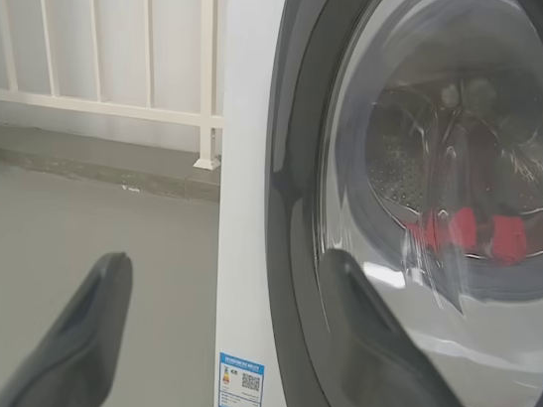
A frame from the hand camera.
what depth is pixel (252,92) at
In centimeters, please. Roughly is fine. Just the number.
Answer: 51
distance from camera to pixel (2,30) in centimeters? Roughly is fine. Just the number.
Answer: 135
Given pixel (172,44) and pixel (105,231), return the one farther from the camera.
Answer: pixel (172,44)
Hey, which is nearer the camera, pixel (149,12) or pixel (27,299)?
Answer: pixel (27,299)
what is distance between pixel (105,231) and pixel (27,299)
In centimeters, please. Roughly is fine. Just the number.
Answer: 28
